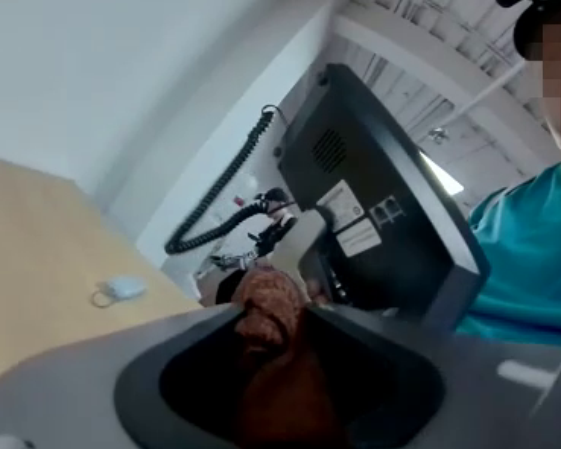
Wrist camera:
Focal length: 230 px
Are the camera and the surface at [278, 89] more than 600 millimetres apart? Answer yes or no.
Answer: yes
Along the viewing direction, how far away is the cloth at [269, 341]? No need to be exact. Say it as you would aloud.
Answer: ninety-five millimetres
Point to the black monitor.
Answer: [383, 209]
